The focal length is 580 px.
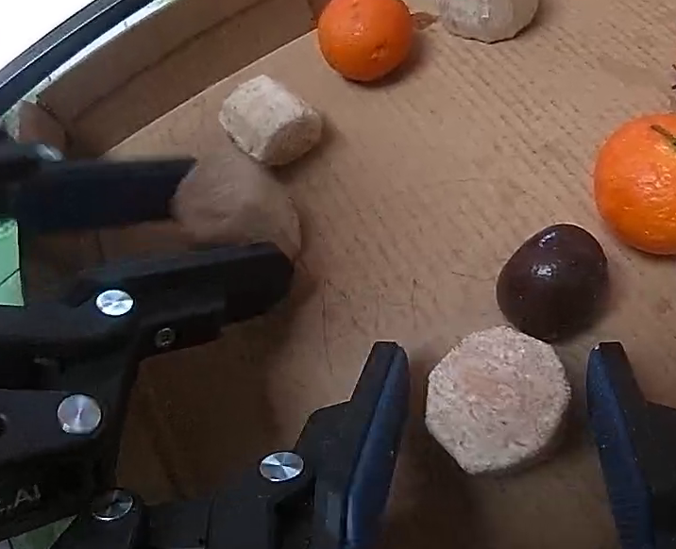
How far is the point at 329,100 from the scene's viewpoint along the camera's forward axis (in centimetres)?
18.2

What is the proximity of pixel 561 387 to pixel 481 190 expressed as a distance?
6.6 cm

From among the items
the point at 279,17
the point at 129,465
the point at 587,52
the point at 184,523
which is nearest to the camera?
the point at 184,523

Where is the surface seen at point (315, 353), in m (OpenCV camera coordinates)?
(-0.006, 0.020, 0.146)

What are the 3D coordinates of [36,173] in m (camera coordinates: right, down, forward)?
(-0.078, -0.022, 0.131)

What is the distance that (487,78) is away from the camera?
0.550 ft

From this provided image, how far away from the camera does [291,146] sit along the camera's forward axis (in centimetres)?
16.3

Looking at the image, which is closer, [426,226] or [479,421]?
[479,421]

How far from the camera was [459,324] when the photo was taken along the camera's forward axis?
0.453 feet

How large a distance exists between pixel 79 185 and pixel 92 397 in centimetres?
7.3

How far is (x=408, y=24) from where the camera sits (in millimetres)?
165

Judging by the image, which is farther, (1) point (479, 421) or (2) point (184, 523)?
(1) point (479, 421)

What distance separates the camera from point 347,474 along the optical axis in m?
0.083

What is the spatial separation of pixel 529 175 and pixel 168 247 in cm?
11.0

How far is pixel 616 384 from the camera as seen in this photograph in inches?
3.72

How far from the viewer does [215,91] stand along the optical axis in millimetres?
204

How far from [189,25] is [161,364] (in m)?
0.113

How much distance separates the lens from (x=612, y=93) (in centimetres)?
15.2

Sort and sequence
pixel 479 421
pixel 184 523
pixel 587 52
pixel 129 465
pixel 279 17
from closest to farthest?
pixel 184 523 → pixel 479 421 → pixel 129 465 → pixel 587 52 → pixel 279 17

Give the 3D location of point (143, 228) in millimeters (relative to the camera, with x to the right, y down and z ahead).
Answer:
(-64, -13, 182)

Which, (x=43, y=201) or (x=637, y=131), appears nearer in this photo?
(x=637, y=131)

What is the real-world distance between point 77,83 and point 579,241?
170 mm

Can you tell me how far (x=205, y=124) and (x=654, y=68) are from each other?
15.1cm
